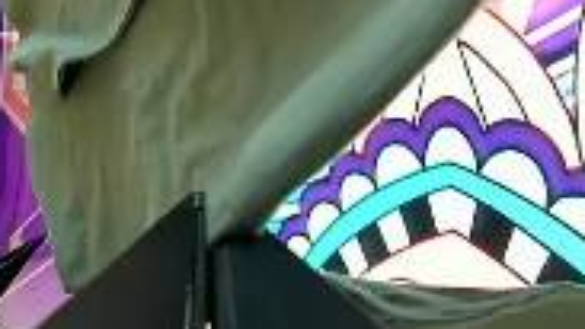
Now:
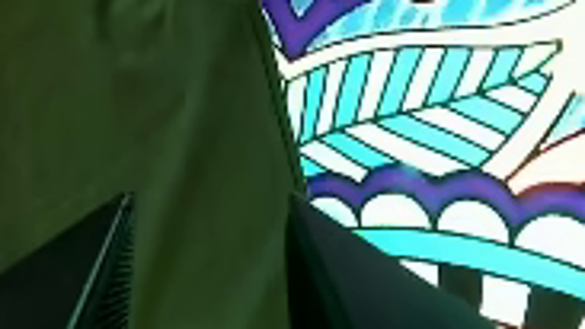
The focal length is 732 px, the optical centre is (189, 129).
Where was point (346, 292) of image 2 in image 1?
on the gripper
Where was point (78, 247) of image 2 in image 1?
on the gripper
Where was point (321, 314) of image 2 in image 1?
on the gripper
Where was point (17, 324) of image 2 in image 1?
on the gripper
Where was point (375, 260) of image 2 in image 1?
on the gripper
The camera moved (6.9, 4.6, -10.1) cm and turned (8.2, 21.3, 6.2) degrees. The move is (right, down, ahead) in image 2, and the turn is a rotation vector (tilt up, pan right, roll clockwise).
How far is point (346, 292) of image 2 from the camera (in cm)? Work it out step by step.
In image 1: it moves with the camera, so can't triangulate
Depth ≈ 11.9 cm
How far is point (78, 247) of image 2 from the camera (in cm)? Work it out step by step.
In image 1: it moves with the camera, so can't triangulate
Depth ≈ 13.2 cm
